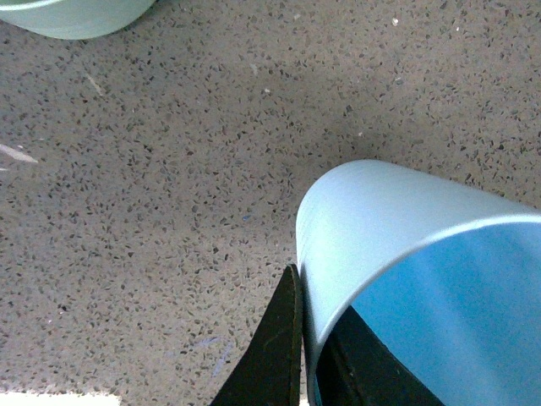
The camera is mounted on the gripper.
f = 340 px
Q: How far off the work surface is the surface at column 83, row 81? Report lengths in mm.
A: 0 millimetres.
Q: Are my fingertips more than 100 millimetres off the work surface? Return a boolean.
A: False.
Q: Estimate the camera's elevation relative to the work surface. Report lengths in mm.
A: 166 millimetres.
